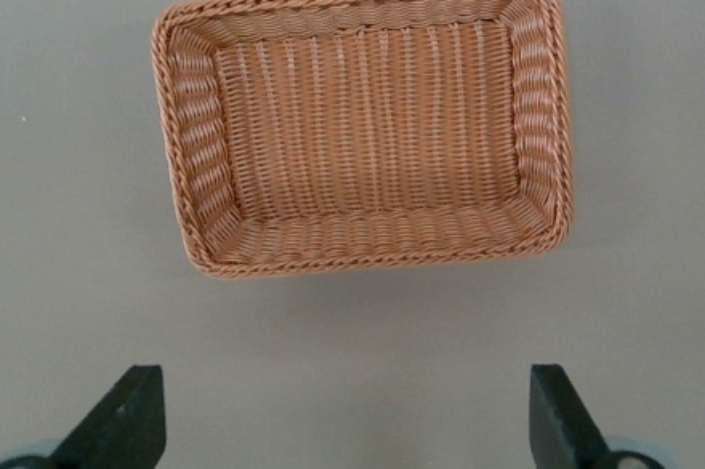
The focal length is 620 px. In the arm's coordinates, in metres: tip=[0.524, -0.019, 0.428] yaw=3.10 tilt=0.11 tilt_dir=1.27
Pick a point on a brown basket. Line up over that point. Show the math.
Brown basket: at (370, 122)
Spot straight below the gripper: (390, 122)
Gap right in the picture ≈ -0.018 m
Gap up in the picture ≈ 0.000 m
Picture right, in the arm's axes = (cos(yaw), sin(yaw)) = (cos(3.10), sin(3.10)) = (-0.999, 0.042)
Picture up, in the arm's axes = (-sin(yaw), cos(yaw)) = (-0.042, -0.999)
Move = gap right × picture right + gap up × picture up = -0.018 × (-0.999, 0.042) + 0.000 × (-0.042, -0.999) = (0.018, -0.001) m
Goal = tip + move = (0.524, -0.019) + (0.018, -0.001) = (0.542, -0.020) m
Distance to move = √(0.018² + (-0.001)²) = 0.018 m
Lined up before the move (within 0.02 m)? 0.018 < 0.02, so yes
